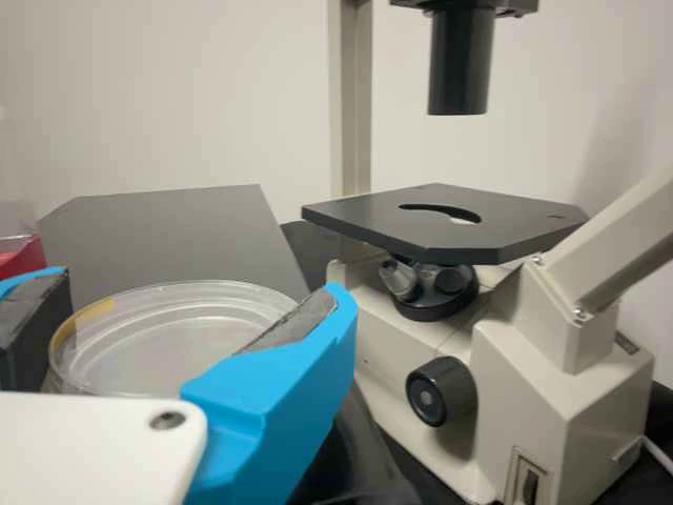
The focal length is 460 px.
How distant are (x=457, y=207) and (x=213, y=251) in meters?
0.200

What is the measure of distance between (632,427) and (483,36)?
285 millimetres

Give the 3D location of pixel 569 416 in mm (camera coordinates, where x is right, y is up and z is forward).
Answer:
(131, -93, 261)

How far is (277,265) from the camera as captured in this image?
0.328 metres

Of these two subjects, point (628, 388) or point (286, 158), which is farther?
point (286, 158)

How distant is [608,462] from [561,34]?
0.400m

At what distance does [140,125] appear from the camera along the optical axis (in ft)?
2.804

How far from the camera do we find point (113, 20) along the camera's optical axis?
79.6cm

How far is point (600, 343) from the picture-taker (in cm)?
29.4

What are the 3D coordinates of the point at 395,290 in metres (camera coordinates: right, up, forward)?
(0.046, -0.031, 0.356)

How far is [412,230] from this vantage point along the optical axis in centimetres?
31.7

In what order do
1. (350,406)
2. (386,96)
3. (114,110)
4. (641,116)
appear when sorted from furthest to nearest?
(114,110), (386,96), (641,116), (350,406)

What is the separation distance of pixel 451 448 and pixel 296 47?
711 mm

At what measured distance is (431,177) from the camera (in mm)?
663

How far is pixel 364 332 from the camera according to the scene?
400 mm

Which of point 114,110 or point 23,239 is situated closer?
point 23,239

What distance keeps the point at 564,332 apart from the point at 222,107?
73.4 centimetres

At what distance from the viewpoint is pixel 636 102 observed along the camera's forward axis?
1.395 feet

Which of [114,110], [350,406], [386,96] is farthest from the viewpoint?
[114,110]

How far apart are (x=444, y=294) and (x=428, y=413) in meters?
0.092

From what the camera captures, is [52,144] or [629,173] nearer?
[629,173]

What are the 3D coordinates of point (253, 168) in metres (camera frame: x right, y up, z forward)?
(-0.160, 0.160, 0.884)

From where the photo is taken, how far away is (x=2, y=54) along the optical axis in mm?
811
